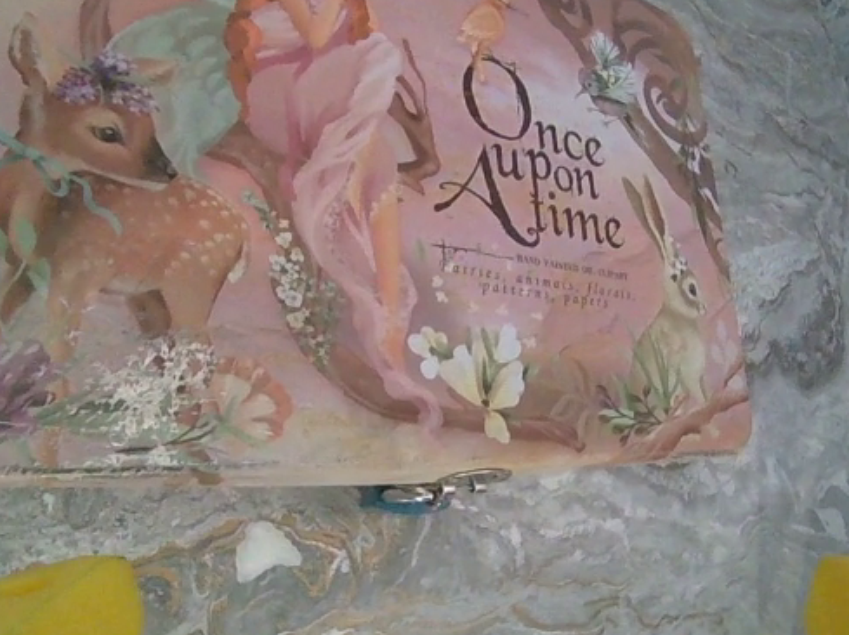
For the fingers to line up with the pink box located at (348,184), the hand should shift 3 cm to the left.
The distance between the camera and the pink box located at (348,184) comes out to 17 cm.
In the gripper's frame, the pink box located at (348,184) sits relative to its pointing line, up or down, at 3 cm up.
